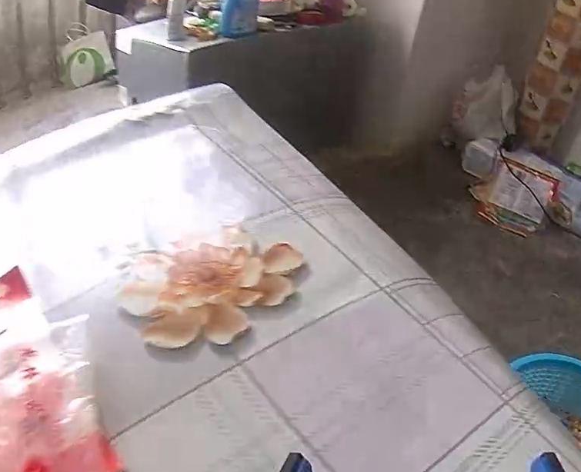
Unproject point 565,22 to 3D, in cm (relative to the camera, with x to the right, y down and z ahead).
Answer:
(73.7, -69.1, 114.1)

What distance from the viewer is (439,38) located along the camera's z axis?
123.7 cm

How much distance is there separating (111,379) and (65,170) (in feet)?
0.72

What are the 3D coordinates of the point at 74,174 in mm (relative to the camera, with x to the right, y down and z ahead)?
(-179, -58, 360)

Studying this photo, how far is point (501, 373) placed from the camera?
9.13 inches

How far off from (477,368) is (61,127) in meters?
1.69

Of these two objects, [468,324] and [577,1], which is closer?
[468,324]

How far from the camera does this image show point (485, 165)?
1.28 m

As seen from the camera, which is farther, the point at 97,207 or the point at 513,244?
the point at 513,244

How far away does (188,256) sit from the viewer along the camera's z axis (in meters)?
0.29

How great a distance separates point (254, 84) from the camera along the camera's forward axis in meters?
1.06

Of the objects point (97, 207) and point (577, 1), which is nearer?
point (97, 207)

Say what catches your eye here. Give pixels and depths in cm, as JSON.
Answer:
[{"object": "table", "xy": [337, 334], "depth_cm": 24.4}]

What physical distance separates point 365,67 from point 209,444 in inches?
51.34

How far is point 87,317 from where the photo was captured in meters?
0.25

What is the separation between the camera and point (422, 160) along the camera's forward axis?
1.39m

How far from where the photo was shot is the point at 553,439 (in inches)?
7.66

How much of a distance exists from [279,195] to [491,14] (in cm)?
128.3
